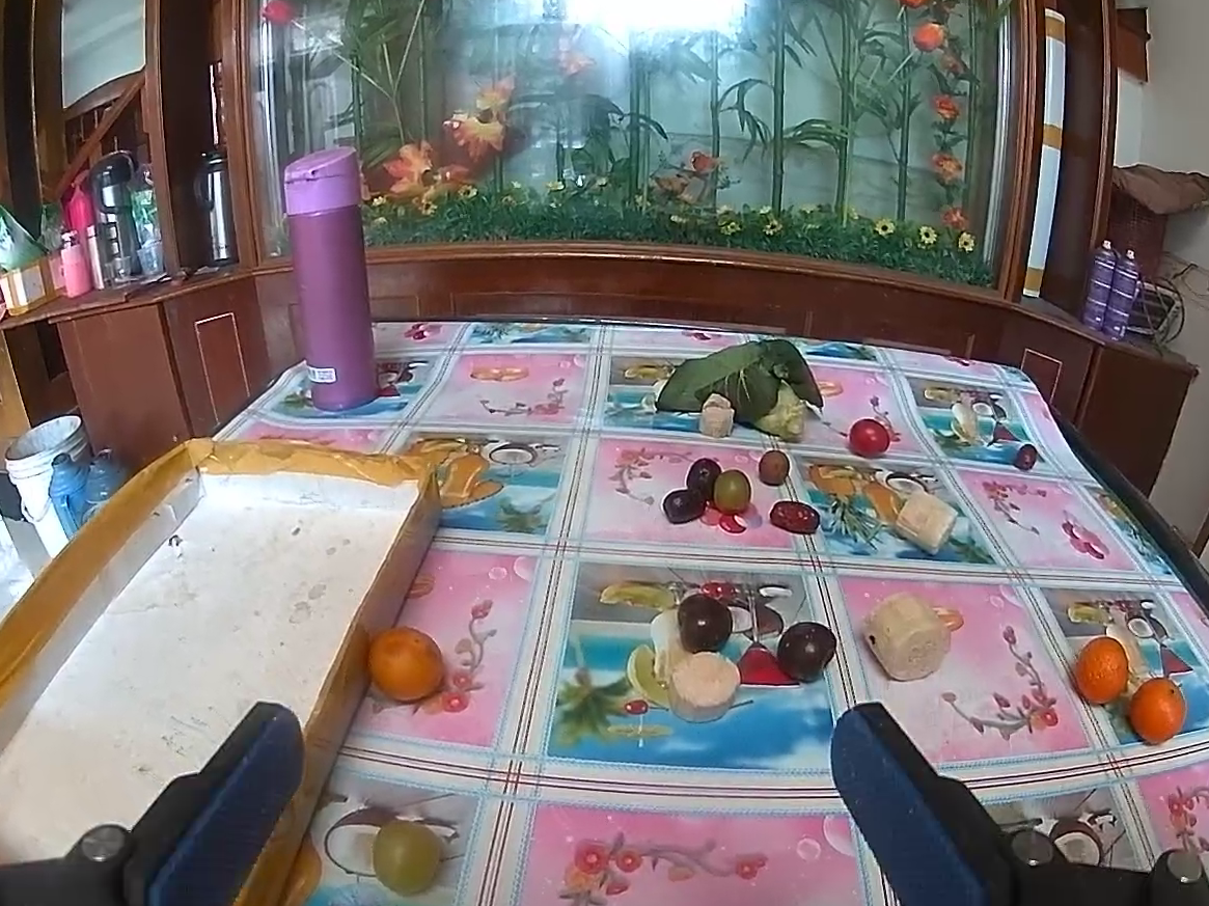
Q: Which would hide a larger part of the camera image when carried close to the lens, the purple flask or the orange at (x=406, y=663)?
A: The purple flask.
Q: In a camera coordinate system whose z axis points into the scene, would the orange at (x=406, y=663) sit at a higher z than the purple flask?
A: No.
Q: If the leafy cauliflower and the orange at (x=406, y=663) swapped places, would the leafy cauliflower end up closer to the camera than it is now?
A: Yes.
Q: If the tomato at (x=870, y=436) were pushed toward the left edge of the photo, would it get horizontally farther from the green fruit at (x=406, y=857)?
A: No.
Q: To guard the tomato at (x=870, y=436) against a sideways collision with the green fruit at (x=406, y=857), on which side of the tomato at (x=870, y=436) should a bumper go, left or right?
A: Left.
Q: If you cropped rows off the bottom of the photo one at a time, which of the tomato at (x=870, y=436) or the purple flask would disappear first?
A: The tomato.
